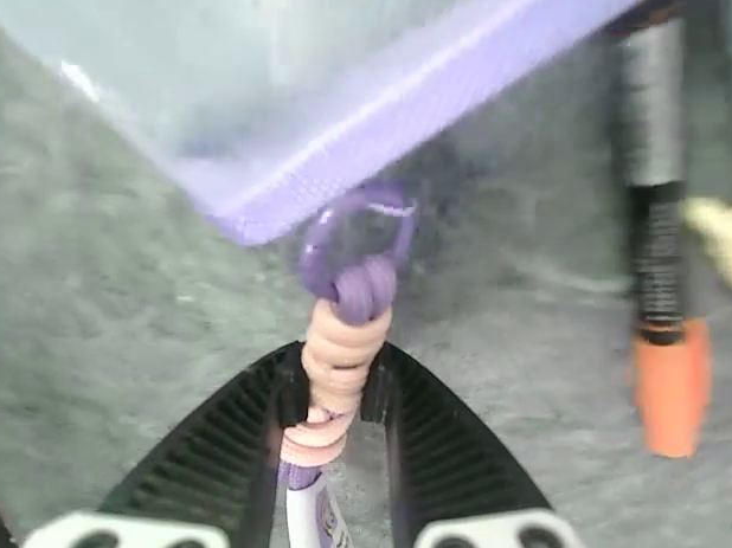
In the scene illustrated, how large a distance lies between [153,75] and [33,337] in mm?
75

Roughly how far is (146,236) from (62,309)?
31 millimetres

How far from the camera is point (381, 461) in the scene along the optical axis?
15.6 cm

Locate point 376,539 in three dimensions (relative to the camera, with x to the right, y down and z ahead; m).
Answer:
(0.003, 0.086, 0.173)

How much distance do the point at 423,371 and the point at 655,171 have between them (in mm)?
65

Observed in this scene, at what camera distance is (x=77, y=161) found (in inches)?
4.42

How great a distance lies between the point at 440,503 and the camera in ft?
0.273

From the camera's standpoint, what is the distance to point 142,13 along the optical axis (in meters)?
0.098

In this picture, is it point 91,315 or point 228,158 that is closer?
point 228,158

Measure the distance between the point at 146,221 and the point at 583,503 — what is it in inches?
5.84

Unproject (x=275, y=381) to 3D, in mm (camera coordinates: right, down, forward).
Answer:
(-19, 23, 114)

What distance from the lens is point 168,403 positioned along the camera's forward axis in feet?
0.477

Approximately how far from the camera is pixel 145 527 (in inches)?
2.90

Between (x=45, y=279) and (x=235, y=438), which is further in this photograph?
(x=45, y=279)

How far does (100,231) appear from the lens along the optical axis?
0.120 meters

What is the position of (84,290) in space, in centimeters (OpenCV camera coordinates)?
(-6.7, 0.4, 12.8)

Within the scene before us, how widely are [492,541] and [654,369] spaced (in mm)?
78

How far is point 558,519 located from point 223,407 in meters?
0.063

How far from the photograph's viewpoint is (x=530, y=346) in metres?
0.136

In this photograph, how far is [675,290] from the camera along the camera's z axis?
0.402 ft
